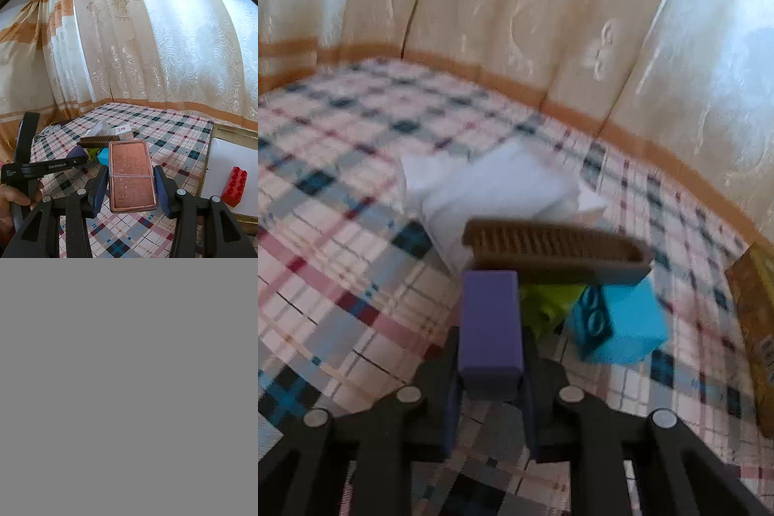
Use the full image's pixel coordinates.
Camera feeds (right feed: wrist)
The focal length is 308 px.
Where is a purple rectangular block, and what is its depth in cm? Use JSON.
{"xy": [490, 332], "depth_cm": 9.6}
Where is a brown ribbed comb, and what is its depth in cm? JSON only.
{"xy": [548, 249], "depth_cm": 12.7}
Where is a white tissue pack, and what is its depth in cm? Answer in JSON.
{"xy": [498, 187], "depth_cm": 15.2}
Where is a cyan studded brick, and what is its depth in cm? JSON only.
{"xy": [619, 322], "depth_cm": 13.2}
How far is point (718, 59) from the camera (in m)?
0.247
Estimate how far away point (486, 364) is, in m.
0.089
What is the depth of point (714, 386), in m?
0.161
